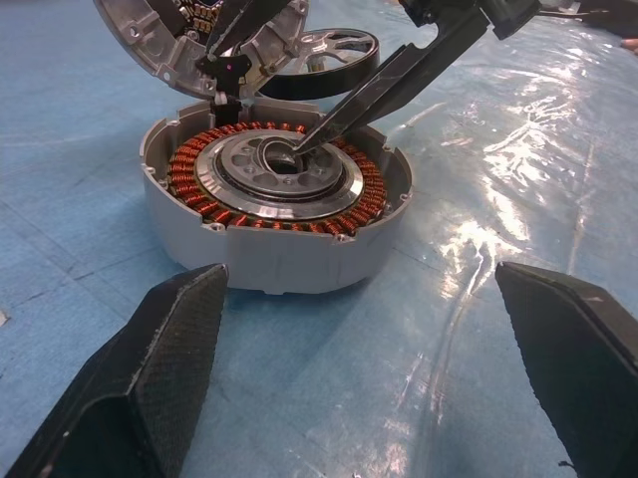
What depth does the camera see the lid seen at (163, 44) at? (Unit: metres) A rough figure will do. Leave out the unit. Answer: 0.14
Is the separation between pixel (261, 198) and the camera under 0.09 m? Write 1 for yes and 0 for no. Answer: 0
nearer the camera? pixel (457, 447) or the spoked rotor seen at (333, 50) Answer: pixel (457, 447)
In three-dimensional space, how far apart are the spoked rotor seen at (333, 50) and the lid seen at (163, 44)? (Unit: metres) A rough figure will do. Leave out the unit. Answer: 0.13
By how much does the camera's distance to pixel (538, 39) exceed its distance to pixel (237, 395)? (Unit: metres) A rough figure will do. Leave out the unit. Answer: 0.39
distance from camera to pixel (484, 312)? (Unit: metres) A rough figure will do. Leave out the unit. Answer: 0.14
For the log: distance between pixel (237, 395) and pixel (487, 67)? (Unit: metres) A rough figure will do. Leave out the unit. Answer: 0.38
